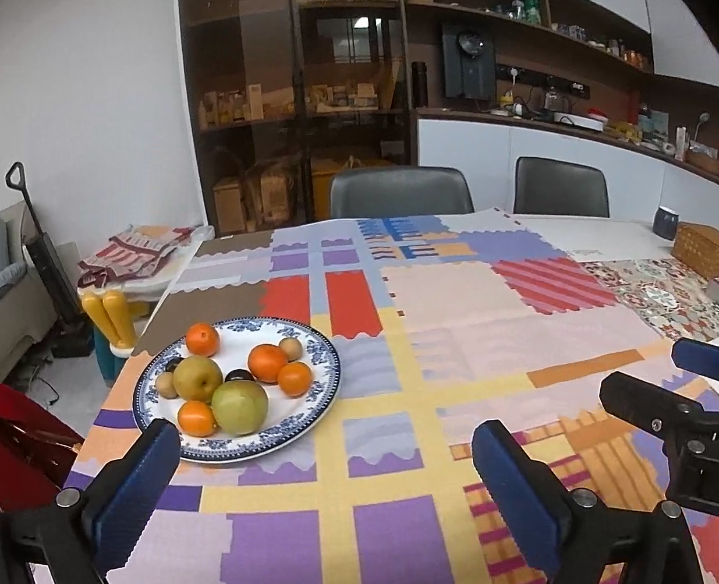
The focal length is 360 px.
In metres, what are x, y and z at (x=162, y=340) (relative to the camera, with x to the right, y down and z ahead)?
(-0.258, 0.061, 0.416)

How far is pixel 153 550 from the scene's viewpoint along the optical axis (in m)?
0.180

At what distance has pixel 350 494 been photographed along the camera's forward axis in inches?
9.41

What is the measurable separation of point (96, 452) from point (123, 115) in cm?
169.8

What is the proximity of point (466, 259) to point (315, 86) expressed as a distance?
3.958ft

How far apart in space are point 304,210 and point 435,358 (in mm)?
1201

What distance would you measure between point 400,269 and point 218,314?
29.0 cm

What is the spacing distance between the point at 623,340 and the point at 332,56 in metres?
1.479

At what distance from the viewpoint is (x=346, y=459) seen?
0.883 feet

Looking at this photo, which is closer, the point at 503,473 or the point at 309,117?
the point at 503,473

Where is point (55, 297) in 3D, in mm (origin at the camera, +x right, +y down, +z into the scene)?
(-1641, -8, 1430)

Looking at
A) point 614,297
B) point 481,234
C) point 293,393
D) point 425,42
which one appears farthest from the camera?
point 425,42

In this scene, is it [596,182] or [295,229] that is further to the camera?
[596,182]

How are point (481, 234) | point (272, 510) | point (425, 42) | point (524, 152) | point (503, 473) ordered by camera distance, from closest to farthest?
1. point (503, 473)
2. point (272, 510)
3. point (481, 234)
4. point (524, 152)
5. point (425, 42)

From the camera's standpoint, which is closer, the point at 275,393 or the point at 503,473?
the point at 503,473

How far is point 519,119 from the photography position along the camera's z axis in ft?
4.064

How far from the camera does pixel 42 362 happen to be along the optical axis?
1.432 meters

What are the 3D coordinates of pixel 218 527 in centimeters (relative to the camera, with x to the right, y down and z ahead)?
(-10.2, 17.3, 20.7)

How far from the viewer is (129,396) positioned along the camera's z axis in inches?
12.60

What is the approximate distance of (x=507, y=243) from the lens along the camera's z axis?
0.680m

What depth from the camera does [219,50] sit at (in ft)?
3.717

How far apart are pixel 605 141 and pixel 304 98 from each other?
1.369m

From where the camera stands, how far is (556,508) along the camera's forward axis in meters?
0.062
